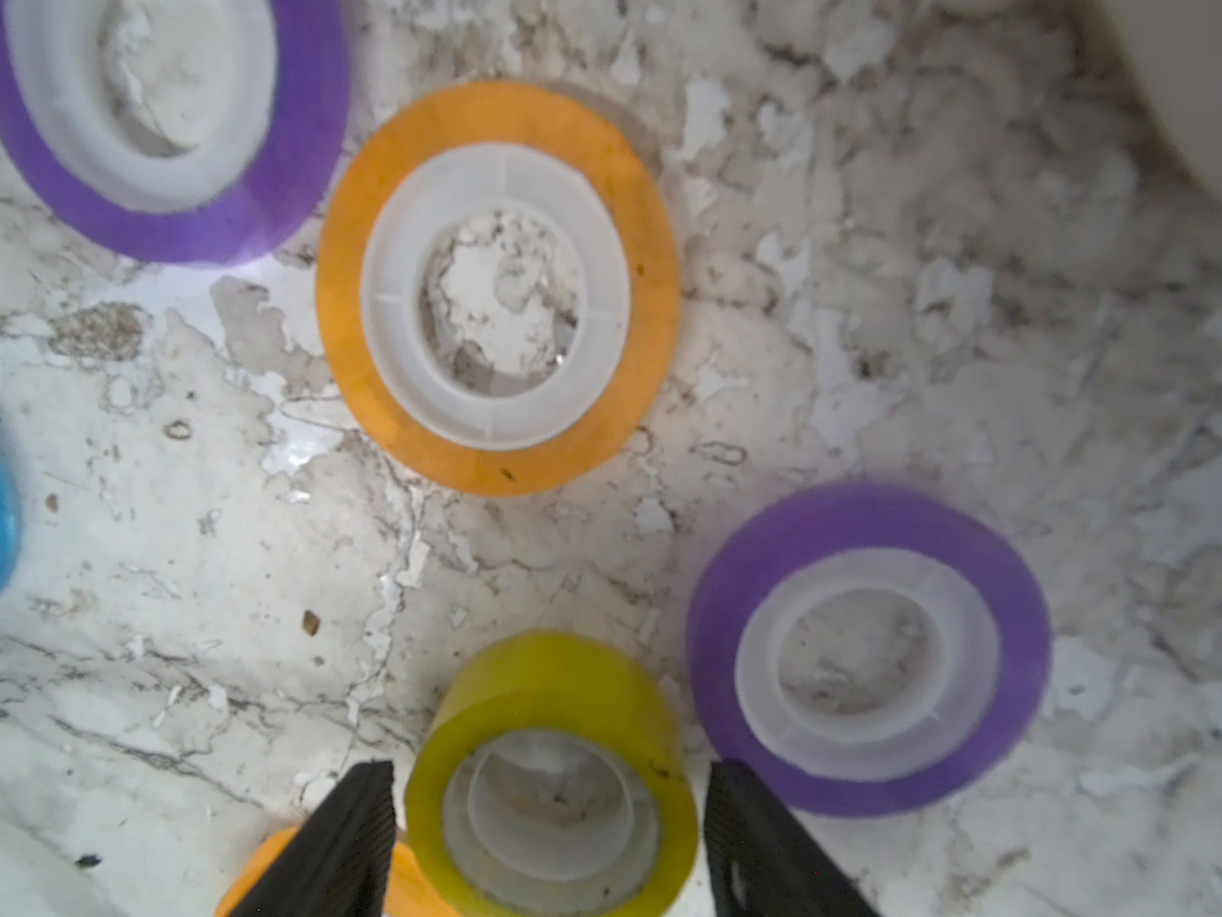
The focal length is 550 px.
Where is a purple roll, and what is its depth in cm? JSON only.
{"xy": [848, 536], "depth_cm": 8.5}
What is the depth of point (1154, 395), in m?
0.082
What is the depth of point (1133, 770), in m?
0.097
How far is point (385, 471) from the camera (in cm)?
9.6
